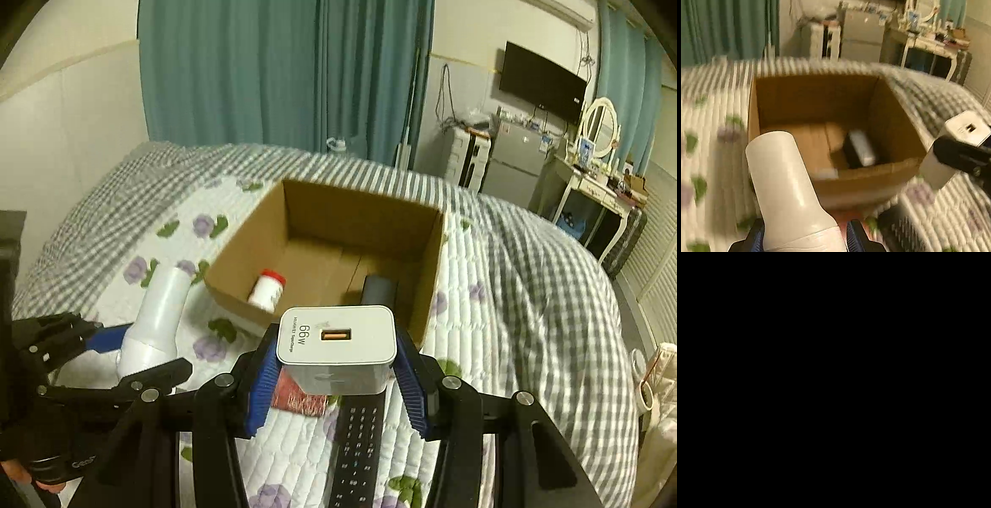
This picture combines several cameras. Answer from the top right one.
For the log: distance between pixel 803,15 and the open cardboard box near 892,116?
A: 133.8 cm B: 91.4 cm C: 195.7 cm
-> C: 195.7 cm
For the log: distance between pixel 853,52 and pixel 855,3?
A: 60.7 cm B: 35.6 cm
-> A: 60.7 cm
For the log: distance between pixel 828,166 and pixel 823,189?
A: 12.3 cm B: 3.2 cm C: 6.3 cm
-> A: 12.3 cm
